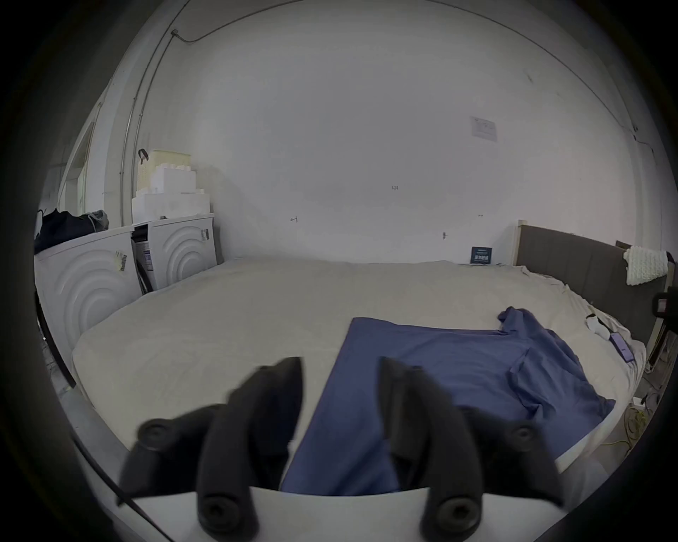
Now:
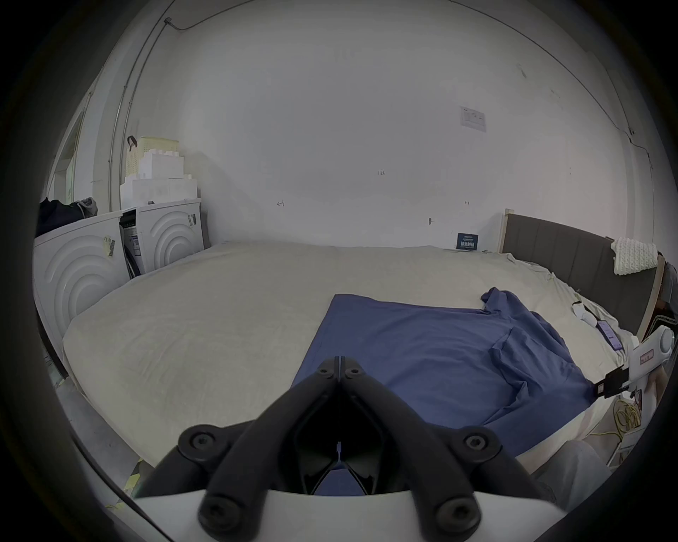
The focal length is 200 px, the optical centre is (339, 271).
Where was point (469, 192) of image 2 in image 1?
[482, 205]
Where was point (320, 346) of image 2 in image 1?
[340, 374]
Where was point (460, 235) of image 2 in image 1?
[474, 249]
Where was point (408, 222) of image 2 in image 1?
[422, 237]
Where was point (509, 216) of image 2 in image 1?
[522, 227]
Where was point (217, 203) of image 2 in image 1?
[230, 218]
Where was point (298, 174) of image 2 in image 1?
[311, 189]
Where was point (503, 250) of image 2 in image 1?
[517, 262]
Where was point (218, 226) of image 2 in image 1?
[231, 241]
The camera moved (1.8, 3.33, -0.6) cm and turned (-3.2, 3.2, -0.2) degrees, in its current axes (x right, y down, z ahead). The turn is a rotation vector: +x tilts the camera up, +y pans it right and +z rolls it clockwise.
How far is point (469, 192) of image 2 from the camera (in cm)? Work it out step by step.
Match in image 1: (482, 205)
Lens distortion: too large to triangulate
Estimated depth: about 110.2 cm
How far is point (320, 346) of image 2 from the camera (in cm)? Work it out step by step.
Match in image 1: (340, 374)
Lens distortion: too large to triangulate
Estimated depth: about 36.7 cm
